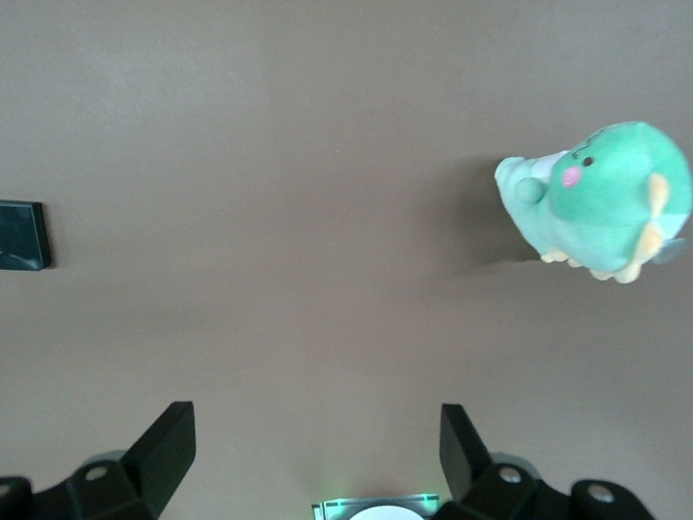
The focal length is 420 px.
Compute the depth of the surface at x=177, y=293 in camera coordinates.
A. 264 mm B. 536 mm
B. 536 mm
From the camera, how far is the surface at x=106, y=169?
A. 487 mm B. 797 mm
A. 487 mm
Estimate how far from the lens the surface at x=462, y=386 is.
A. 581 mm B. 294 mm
A. 581 mm
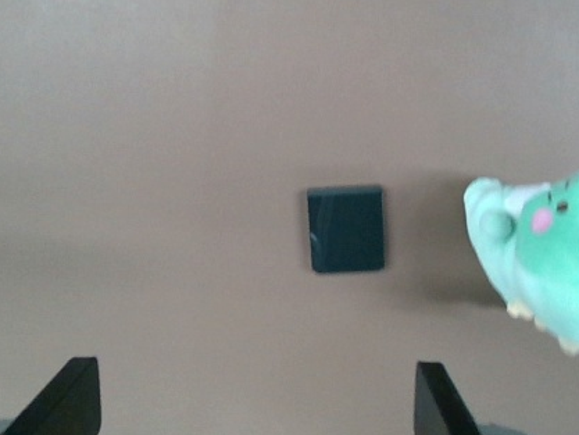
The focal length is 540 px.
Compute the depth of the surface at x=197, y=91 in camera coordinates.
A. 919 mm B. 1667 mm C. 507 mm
C. 507 mm
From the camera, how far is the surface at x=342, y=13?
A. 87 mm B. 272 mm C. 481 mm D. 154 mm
C. 481 mm
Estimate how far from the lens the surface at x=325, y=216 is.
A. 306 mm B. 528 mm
B. 528 mm
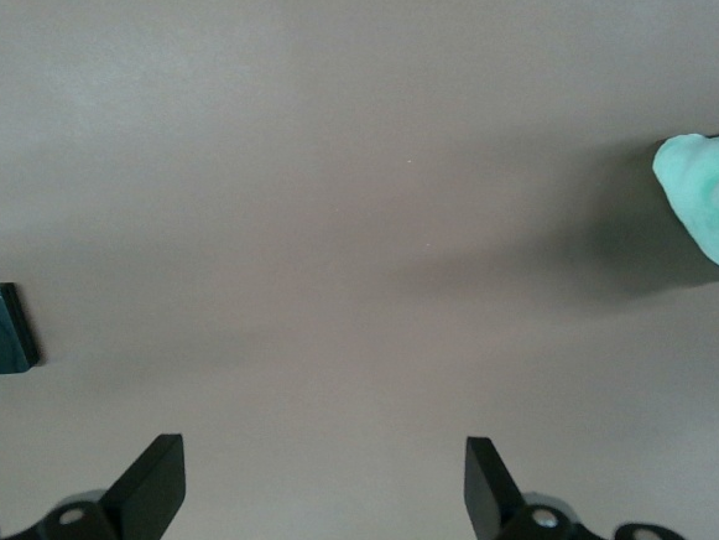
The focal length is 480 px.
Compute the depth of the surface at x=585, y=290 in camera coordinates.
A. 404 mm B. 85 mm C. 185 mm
A. 404 mm
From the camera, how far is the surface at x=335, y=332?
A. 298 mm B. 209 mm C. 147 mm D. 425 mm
D. 425 mm
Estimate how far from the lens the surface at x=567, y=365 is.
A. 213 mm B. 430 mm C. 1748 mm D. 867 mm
B. 430 mm
